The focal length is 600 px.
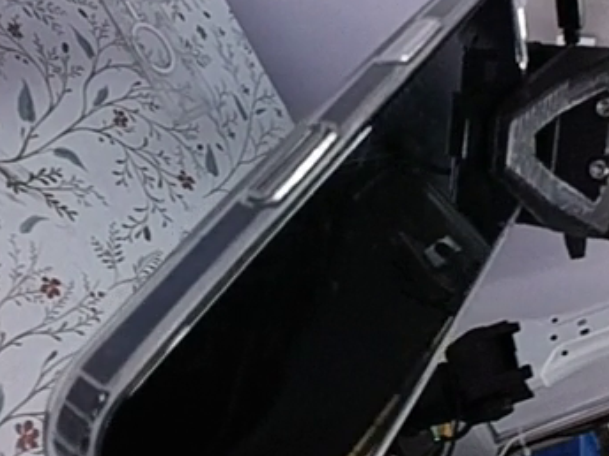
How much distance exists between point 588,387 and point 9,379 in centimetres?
75.3

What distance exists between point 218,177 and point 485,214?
392 mm

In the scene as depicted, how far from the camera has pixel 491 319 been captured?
30.85 inches

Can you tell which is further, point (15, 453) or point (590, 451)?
point (590, 451)

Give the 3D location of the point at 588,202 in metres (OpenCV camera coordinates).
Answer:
(0.090, -0.007, 0.178)

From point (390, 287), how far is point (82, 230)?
0.956 feet

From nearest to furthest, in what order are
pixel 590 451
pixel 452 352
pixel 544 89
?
pixel 544 89
pixel 452 352
pixel 590 451

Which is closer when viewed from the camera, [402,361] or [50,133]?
[402,361]

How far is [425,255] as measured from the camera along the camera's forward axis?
5.11 inches

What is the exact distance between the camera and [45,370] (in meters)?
0.299

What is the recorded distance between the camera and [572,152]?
0.609 ft

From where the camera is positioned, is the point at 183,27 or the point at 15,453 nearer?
the point at 15,453

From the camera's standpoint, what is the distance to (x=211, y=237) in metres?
0.083

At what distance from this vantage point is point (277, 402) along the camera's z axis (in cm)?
9.5

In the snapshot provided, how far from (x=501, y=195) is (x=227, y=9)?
1.986ft

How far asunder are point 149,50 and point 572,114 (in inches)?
16.31

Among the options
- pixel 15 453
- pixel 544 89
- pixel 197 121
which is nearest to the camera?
pixel 544 89

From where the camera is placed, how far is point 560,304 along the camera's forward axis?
75.0 cm

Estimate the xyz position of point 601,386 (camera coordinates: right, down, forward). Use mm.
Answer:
(413, 231, 764)

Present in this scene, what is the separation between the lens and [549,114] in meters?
0.155

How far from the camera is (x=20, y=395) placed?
27.8 cm

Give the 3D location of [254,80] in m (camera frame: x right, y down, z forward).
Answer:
(-0.058, -0.165, 0.666)
